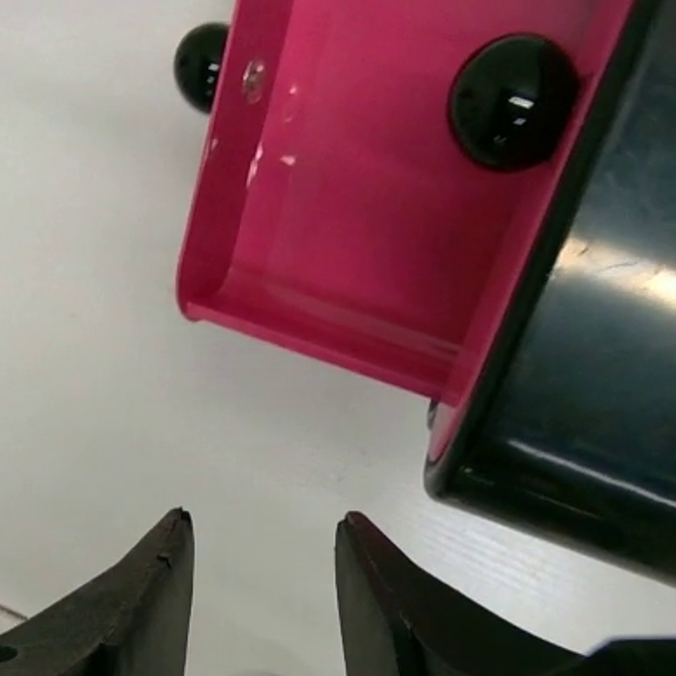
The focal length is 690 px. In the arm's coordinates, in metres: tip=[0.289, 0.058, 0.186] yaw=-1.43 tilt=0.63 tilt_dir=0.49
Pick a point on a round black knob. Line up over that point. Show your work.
Round black knob: pixel (513, 94)
Where the gripper would land: (364, 363)
Error right in the picture ≈ 0.048 m
Error up in the picture ≈ 0.091 m
Picture right, in the arm's axes = (cos(yaw), sin(yaw)) = (cos(-1.43), sin(-1.43)) = (0.140, -0.990)
Picture up, in the arm's axes = (-sin(yaw), cos(yaw)) = (0.990, 0.140)
Move = error right · picture right + error up · picture up = 0.048 · (0.140, -0.990) + 0.091 · (0.990, 0.140) = (0.097, -0.035) m
New position = tip + move = (0.289, 0.058) + (0.097, -0.035) = (0.386, 0.023) m
Length of the move = √(0.097² + (-0.035)²) = 0.103 m
Lined up already (within 0.02 m)? 0.103 ≥ 0.02, so no
